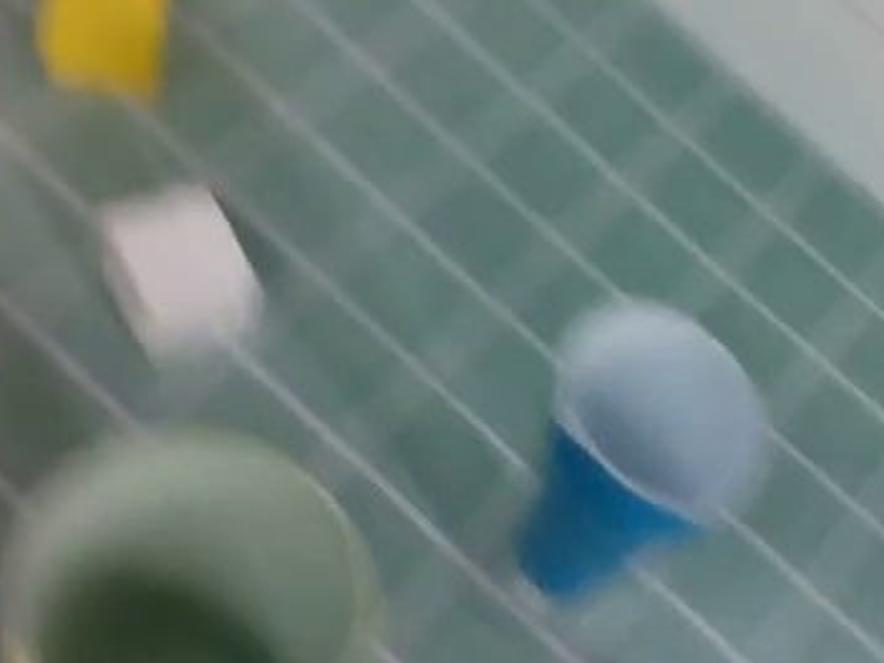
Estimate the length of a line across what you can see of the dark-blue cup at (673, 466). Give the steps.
Actual span ≈ 5.4 cm
Opposite edges: (549, 439), (750, 484)
Span in pixels = √((750 − 549)² + (484 − 439)²) = 206 px
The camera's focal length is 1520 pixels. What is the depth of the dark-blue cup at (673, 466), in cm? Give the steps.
Depth = focal length × actual span ÷ span in pixels = 1520 × 5.4 ÷ 206 = 39.8 cm
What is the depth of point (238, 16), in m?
0.567
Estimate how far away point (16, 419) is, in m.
0.457
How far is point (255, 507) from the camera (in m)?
0.398
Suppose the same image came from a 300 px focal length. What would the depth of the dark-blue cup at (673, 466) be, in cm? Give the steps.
Depth = focal length × actual span ÷ span in pixels = 300 × 5.4 ÷ 206 = 7.9 cm
